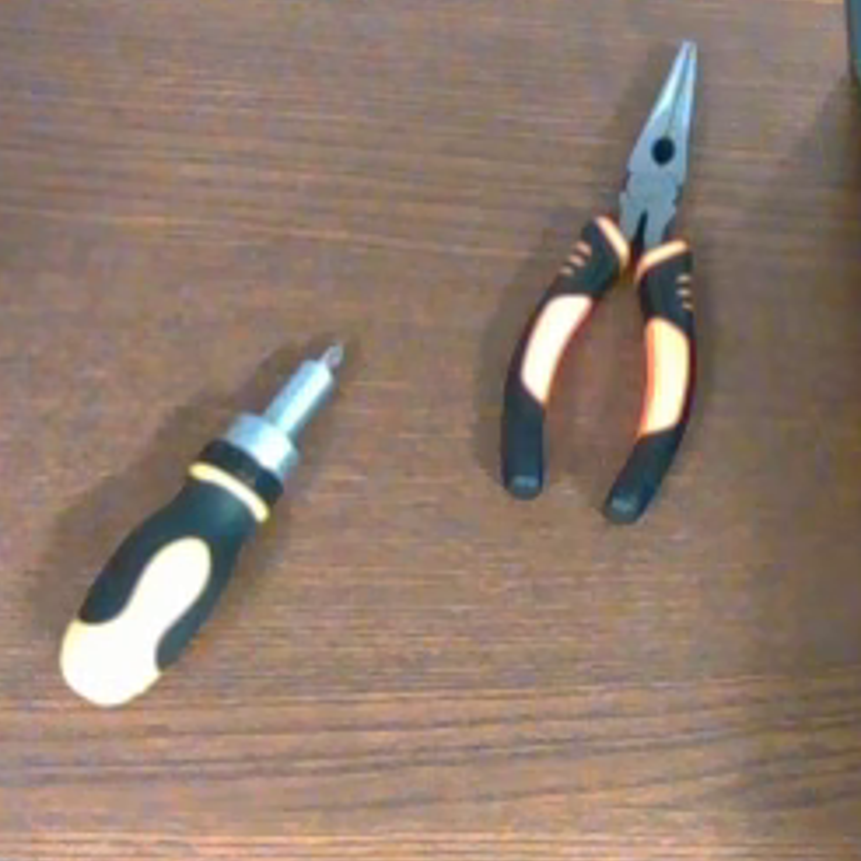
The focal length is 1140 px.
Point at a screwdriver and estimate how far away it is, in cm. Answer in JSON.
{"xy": [152, 596], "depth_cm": 29.0}
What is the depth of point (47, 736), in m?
0.31
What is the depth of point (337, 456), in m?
0.34
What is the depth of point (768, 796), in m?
0.33
